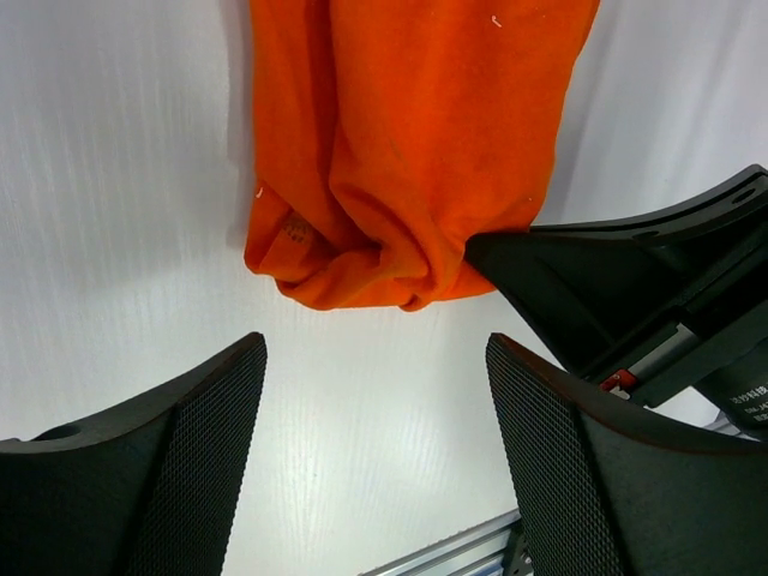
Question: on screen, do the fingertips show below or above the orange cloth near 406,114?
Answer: below

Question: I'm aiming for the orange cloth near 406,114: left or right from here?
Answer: right

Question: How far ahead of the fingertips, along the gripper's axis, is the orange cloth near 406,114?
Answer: 3.0 inches

